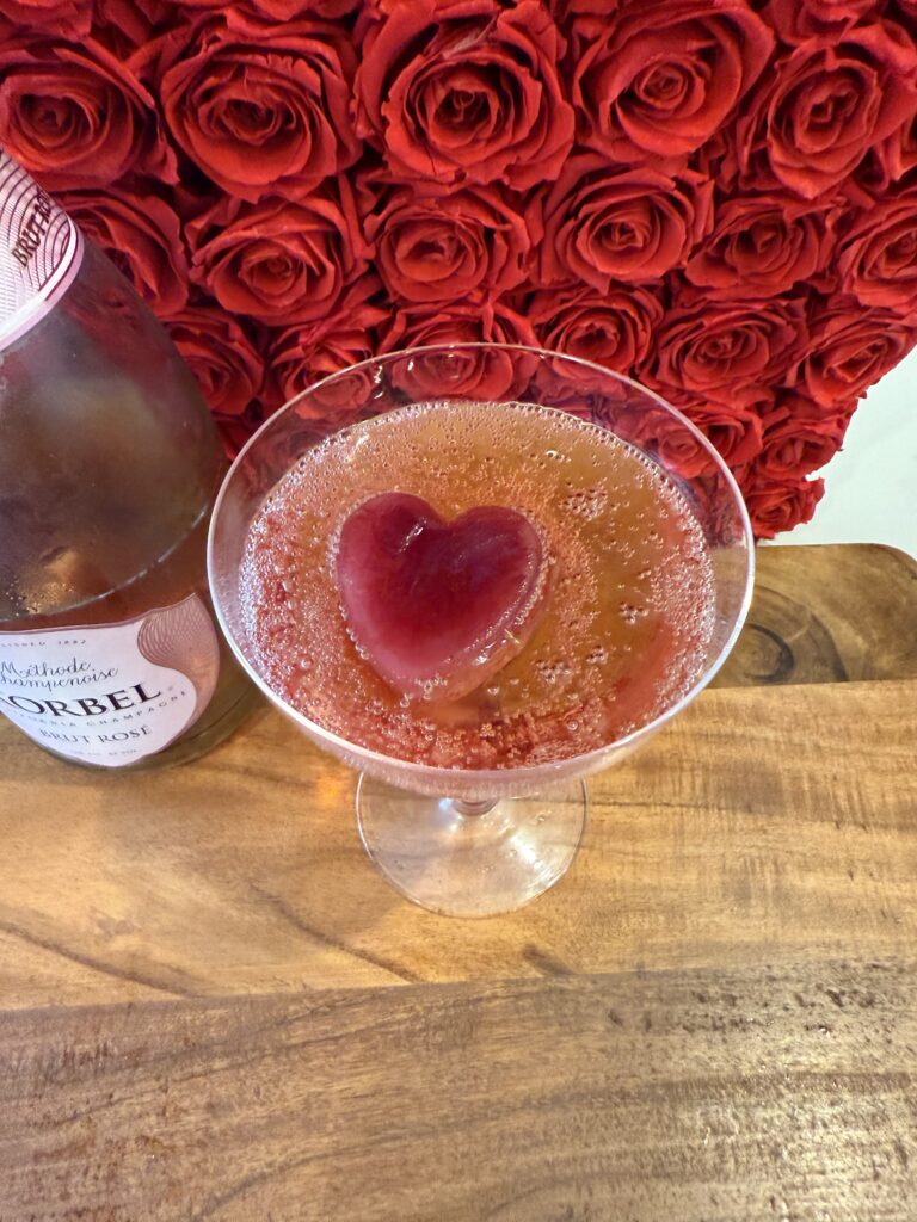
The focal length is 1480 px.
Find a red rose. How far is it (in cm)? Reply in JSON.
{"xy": [258, 100], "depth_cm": 30.2}
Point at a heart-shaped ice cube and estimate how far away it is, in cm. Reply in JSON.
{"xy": [439, 591], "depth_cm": 31.8}
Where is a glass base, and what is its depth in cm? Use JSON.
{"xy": [469, 845], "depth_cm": 37.2}
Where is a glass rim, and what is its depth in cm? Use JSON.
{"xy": [486, 773], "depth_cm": 27.8}
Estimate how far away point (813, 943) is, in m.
0.341
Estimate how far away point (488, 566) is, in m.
0.321
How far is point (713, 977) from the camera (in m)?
0.337
